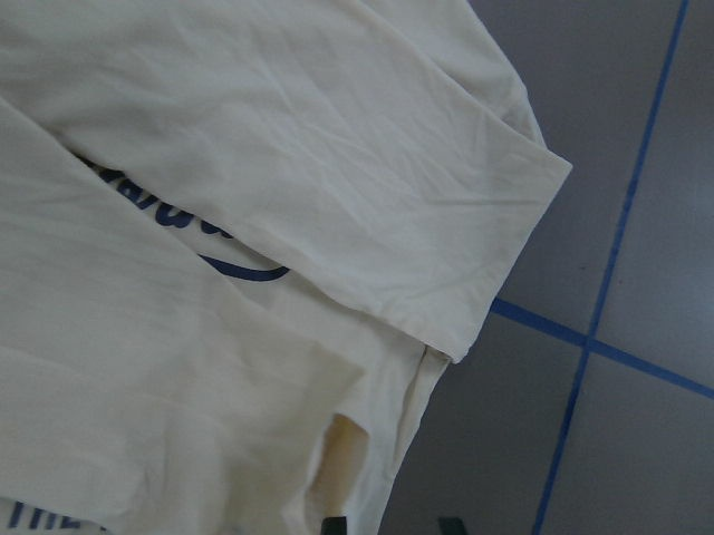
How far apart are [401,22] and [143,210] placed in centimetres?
16.9

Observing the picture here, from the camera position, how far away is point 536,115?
1.152 feet

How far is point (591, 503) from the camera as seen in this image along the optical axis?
43.5 cm

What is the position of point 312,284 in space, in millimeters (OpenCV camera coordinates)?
(-22, 7, 258)

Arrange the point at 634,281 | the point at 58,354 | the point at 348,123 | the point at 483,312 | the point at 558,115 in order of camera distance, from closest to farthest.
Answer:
the point at 58,354 → the point at 348,123 → the point at 483,312 → the point at 558,115 → the point at 634,281

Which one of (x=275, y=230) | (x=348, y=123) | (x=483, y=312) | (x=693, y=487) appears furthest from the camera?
(x=693, y=487)

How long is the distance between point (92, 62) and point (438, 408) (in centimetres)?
25.5

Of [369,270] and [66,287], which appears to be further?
[369,270]

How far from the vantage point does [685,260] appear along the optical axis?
1.627ft

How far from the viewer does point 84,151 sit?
194 millimetres

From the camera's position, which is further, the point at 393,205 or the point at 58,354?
the point at 393,205

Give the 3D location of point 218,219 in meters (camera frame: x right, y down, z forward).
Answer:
(-0.061, -0.023, 0.226)

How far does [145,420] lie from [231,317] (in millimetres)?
55

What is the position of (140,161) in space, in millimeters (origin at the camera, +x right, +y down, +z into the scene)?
(-86, -43, 206)

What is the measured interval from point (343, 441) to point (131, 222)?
12.4 centimetres

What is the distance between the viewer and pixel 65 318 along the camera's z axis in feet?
0.64

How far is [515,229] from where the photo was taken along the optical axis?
333 mm

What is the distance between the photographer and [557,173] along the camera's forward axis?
34.7 centimetres

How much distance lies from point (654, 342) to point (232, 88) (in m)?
0.44

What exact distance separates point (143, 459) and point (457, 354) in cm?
17.0

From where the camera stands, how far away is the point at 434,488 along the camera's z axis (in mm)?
325

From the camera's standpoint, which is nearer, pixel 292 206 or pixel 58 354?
pixel 58 354

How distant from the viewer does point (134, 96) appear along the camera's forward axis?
20.1cm
